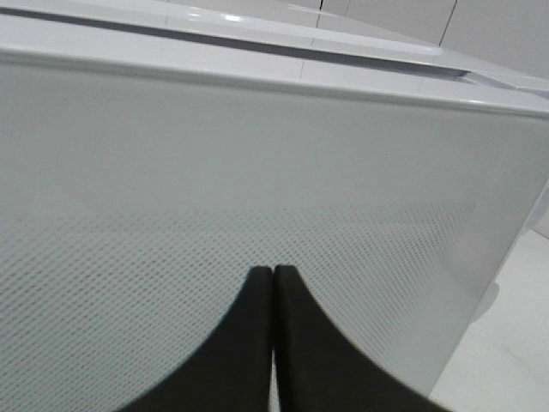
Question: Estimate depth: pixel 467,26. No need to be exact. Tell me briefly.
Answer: About 64 cm from the camera.

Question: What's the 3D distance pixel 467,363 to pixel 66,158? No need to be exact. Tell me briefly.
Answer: Close to 41 cm.

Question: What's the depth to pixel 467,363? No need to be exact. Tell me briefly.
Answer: Pixel 467,363 sits about 40 cm away.

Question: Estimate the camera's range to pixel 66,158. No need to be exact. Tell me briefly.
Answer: 12 cm.

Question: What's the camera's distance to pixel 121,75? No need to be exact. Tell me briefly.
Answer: Looks like 12 cm.

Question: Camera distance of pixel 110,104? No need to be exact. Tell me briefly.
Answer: Maybe 12 cm.

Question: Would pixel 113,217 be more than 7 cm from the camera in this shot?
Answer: yes

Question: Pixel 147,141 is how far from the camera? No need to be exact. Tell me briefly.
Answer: About 13 cm from the camera.

